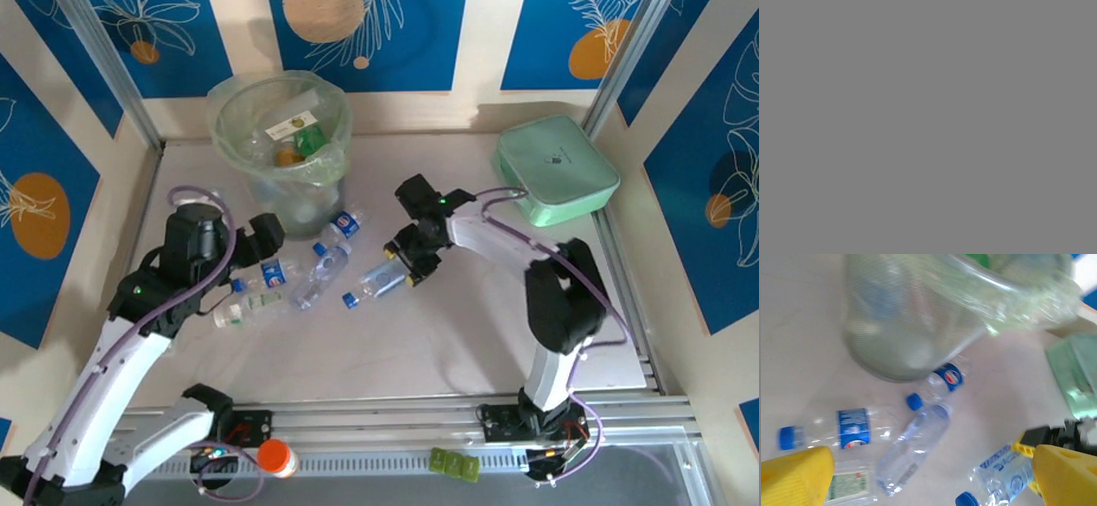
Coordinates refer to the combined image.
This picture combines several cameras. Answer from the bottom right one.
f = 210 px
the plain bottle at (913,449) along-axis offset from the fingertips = 206 mm
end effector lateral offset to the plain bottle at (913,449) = 30 mm left
